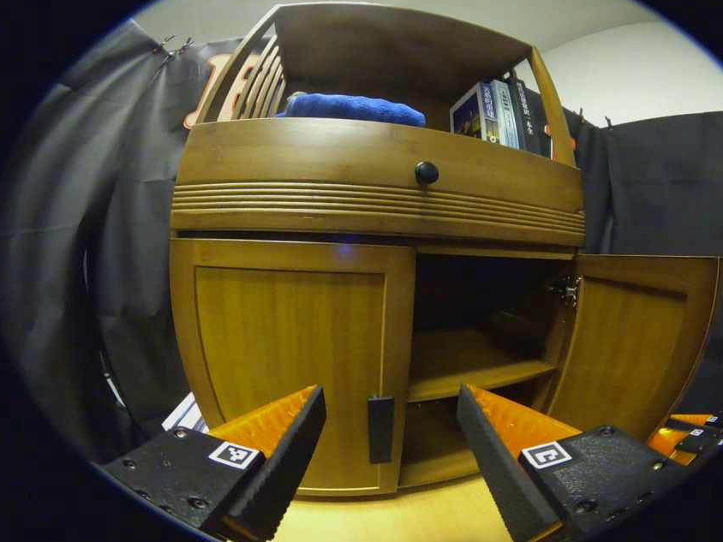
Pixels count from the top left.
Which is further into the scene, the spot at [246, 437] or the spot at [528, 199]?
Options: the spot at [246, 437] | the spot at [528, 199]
the spot at [528, 199]
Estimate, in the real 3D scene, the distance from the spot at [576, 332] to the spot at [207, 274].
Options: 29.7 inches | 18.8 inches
18.8 inches
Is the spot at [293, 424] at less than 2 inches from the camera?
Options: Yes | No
No
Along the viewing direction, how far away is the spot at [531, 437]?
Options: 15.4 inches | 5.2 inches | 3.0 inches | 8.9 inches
3.0 inches
